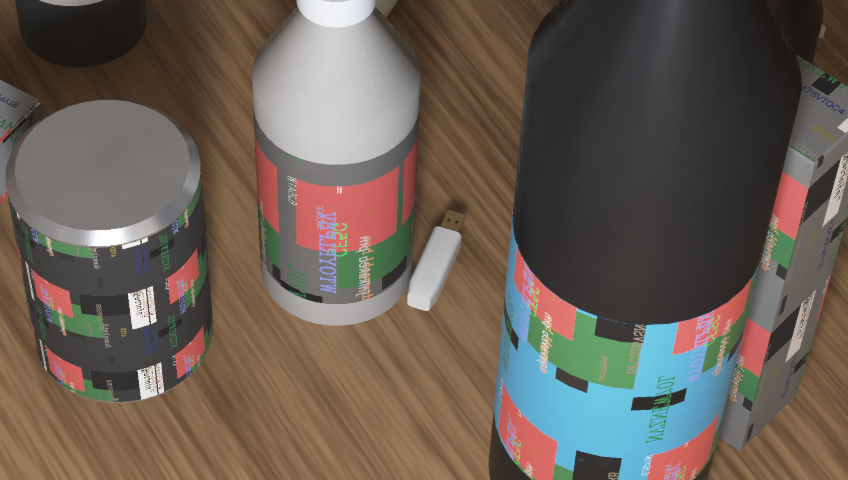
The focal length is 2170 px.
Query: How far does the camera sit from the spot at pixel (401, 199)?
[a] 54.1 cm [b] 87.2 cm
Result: b
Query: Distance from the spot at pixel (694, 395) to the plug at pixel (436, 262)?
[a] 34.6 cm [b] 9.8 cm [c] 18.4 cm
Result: c
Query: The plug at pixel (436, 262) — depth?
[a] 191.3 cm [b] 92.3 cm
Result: b
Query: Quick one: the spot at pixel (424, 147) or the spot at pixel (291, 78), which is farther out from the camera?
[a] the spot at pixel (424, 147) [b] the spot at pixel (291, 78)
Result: a
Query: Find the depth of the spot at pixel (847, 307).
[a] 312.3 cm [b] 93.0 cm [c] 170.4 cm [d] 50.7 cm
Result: b
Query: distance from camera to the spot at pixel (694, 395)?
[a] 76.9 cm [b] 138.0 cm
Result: a
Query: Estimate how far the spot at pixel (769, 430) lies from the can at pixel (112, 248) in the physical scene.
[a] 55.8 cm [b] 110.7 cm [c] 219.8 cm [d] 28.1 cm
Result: d
